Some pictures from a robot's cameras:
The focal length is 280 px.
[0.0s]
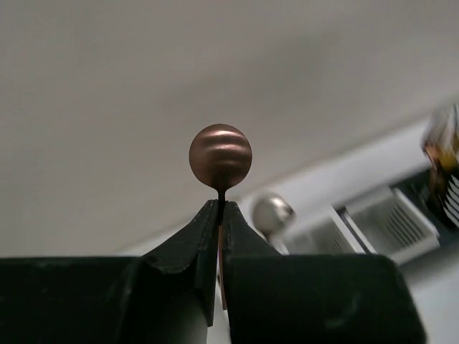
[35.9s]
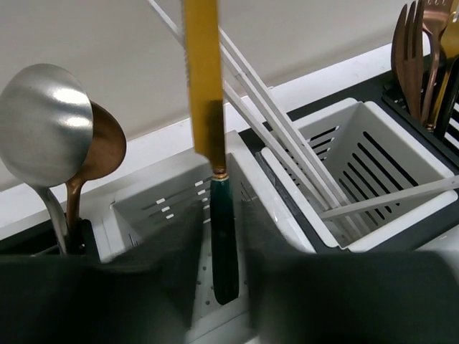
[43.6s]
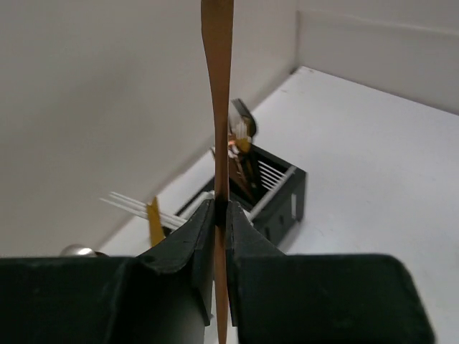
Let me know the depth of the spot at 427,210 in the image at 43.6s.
45.5 centimetres
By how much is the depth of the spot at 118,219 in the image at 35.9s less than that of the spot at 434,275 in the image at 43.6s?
24.4 centimetres
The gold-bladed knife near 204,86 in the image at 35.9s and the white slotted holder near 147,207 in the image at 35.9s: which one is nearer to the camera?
the gold-bladed knife
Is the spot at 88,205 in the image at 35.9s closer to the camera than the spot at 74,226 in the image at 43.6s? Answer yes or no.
yes
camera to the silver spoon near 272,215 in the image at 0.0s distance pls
33.3 centimetres
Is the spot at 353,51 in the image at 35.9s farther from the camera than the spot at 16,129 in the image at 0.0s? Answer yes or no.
yes
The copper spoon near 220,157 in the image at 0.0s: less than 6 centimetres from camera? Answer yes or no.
no
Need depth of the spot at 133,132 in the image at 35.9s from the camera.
34.5 centimetres
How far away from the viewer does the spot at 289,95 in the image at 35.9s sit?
37.2 centimetres
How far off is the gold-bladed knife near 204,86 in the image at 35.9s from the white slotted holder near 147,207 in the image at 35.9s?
8.5 centimetres
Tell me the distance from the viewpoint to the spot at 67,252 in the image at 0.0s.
49.3 centimetres
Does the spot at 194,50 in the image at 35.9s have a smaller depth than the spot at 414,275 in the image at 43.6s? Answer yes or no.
yes
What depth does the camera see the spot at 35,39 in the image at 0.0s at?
24.8 centimetres
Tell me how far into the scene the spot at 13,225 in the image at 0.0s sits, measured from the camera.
40.0 centimetres
